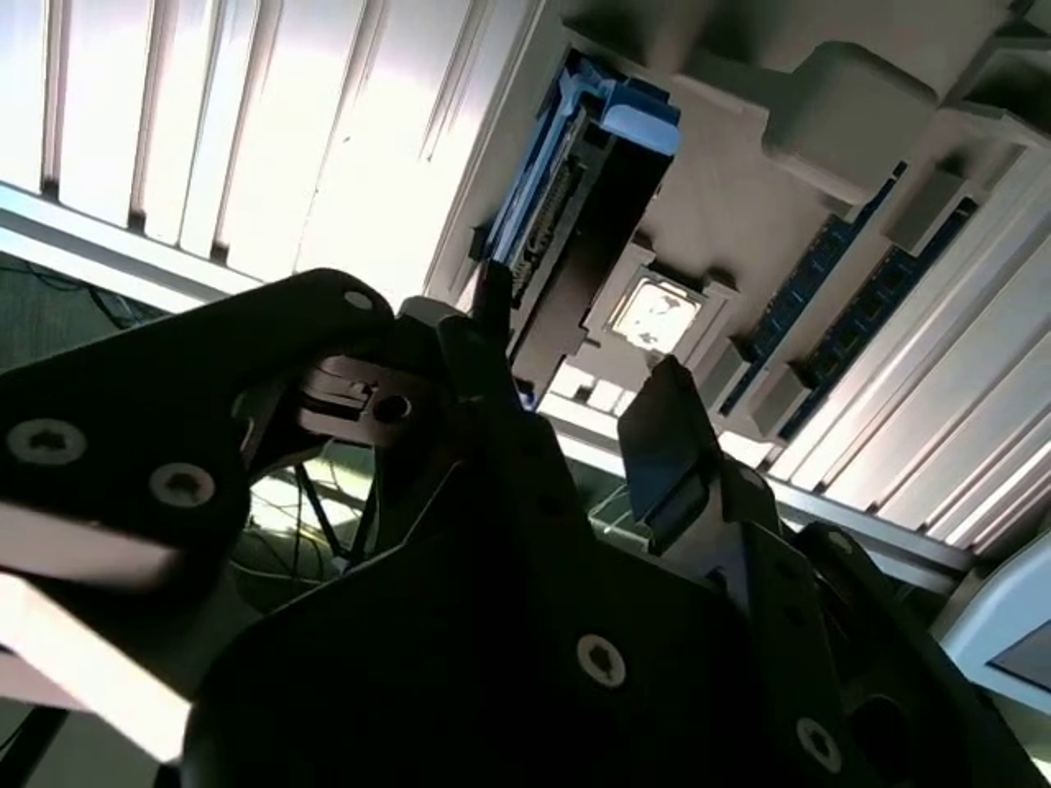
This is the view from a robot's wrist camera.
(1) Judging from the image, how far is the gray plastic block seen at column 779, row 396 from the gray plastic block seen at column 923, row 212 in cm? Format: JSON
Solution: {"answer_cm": 10.6}
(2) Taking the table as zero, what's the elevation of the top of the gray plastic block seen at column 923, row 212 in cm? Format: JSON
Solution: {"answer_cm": 3.0}
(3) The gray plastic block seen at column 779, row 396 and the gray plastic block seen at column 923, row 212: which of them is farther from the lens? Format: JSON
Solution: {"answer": "gray plastic block seen at column 779, row 396"}
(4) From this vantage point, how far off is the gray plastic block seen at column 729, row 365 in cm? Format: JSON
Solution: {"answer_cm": 32.1}
